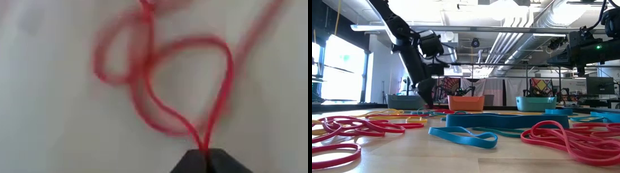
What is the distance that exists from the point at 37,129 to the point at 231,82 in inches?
2.96

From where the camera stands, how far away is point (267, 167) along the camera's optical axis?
0.123 metres

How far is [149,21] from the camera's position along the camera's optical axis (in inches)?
5.51

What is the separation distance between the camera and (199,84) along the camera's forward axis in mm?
132

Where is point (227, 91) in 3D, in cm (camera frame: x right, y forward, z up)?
(2.7, 13.0, -0.2)

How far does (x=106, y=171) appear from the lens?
134 mm

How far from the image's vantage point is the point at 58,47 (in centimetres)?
14.5

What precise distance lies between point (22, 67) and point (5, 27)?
0.019 m

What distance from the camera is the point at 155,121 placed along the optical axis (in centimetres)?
13.3

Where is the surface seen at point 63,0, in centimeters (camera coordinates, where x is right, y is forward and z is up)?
(-3.6, 14.8, 3.4)

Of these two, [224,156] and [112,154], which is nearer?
[224,156]

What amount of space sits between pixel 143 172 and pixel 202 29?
0.186 feet

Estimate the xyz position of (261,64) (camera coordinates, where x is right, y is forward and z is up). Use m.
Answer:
(0.039, 0.129, 0.008)

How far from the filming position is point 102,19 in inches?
5.66

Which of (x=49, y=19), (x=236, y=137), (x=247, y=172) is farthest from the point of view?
(x=49, y=19)

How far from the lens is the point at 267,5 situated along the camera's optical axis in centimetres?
13.2

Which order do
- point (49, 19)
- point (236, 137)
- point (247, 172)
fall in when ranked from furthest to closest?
point (49, 19) > point (236, 137) > point (247, 172)

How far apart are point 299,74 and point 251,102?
0.020 meters

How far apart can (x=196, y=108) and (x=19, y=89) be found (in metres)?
0.070

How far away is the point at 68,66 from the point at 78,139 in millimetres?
28

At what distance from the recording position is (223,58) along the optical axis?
132mm

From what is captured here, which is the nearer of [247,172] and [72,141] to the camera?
[247,172]

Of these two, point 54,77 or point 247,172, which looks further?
point 54,77
